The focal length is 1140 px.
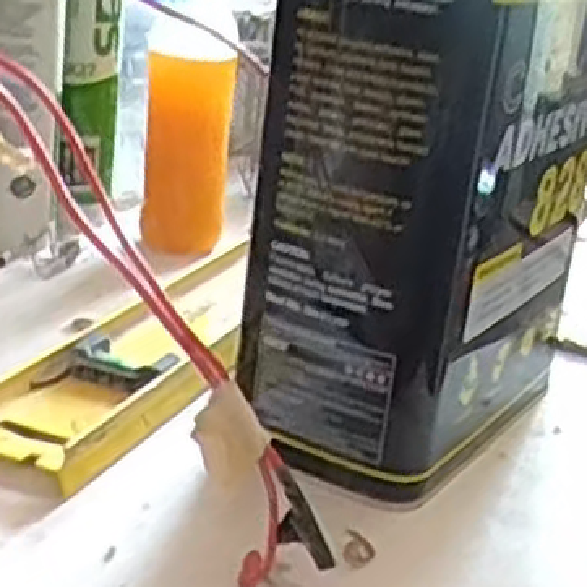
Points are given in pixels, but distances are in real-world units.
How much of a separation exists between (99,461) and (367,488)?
3.94 inches

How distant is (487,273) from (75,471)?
6.56 inches

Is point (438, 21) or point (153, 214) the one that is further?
point (153, 214)

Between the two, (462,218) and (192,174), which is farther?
(192,174)

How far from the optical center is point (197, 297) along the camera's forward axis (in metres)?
0.571

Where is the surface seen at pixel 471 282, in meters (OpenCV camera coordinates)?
(0.065, -0.004, 0.416)

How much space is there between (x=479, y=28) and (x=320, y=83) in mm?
58

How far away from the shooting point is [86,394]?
0.458 metres

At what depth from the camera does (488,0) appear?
366 mm

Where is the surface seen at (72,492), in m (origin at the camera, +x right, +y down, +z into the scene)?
(-0.079, 0.071, 0.412)

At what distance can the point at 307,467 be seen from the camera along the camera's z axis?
0.435 m

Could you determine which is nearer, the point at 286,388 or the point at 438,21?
the point at 438,21

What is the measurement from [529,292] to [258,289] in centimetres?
11.8

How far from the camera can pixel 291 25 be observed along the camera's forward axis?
0.400m

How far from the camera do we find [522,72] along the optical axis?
0.389 metres

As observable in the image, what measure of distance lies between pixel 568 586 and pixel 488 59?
1700mm

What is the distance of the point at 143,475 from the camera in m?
0.429

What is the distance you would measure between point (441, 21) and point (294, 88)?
0.194 feet

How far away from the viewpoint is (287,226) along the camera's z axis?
0.416 meters

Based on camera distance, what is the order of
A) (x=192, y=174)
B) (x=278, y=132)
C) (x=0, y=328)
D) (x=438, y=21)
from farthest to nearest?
1. (x=192, y=174)
2. (x=0, y=328)
3. (x=278, y=132)
4. (x=438, y=21)

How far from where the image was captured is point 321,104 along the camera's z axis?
39.7 cm

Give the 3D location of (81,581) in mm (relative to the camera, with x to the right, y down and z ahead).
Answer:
(-66, 90, 364)

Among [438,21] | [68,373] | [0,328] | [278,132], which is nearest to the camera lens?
[438,21]
